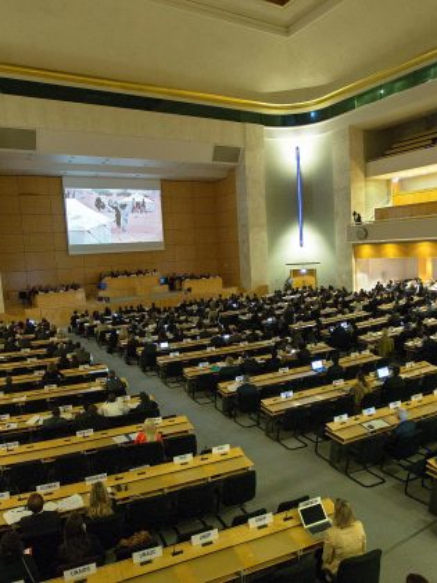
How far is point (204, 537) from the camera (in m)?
4.703
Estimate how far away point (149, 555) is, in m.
4.430
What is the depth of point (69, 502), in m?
5.410
